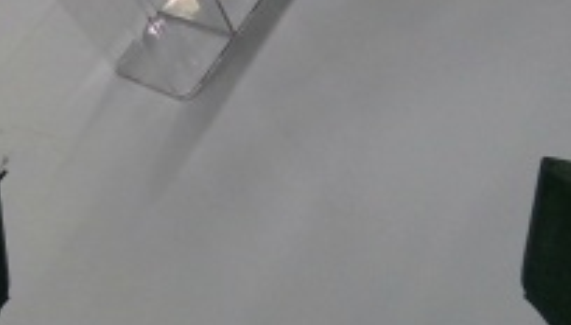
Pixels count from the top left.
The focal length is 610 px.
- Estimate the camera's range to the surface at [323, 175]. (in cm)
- Approx. 26 cm.
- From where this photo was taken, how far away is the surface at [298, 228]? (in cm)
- Approx. 25 cm.
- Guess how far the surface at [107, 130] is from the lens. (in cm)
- Approx. 30 cm.
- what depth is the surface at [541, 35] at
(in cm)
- Approx. 26 cm.
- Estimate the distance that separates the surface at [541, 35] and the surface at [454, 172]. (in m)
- Approx. 0.07 m.
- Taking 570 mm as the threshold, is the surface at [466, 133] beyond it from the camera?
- Nope.
